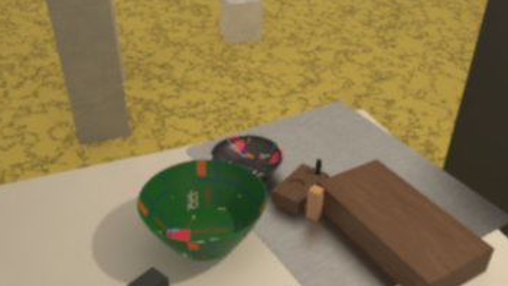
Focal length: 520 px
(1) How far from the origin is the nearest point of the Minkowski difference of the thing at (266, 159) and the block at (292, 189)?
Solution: Approximately 0.9 inches
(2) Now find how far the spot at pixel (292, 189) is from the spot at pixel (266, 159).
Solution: Approximately 4.3 inches
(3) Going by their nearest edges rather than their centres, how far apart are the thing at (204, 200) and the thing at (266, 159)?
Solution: Approximately 1.3 inches
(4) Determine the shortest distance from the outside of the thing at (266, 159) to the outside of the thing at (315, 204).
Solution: Approximately 3.3 inches
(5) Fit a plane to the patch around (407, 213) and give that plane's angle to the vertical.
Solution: Approximately 90°
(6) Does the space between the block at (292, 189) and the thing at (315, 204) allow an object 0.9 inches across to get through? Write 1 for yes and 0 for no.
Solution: 0
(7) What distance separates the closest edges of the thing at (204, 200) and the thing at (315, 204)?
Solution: Approximately 2.6 inches
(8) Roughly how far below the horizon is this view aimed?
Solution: Approximately 34°
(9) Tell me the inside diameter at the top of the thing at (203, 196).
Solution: Approximately 6.7 inches
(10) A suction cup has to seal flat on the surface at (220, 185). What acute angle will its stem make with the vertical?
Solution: Approximately 61°
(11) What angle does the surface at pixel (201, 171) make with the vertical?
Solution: Approximately 23°
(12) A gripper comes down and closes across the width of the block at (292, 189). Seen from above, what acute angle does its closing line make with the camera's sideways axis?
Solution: Approximately 36°
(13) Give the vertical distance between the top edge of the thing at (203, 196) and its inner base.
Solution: Approximately 2.5 inches
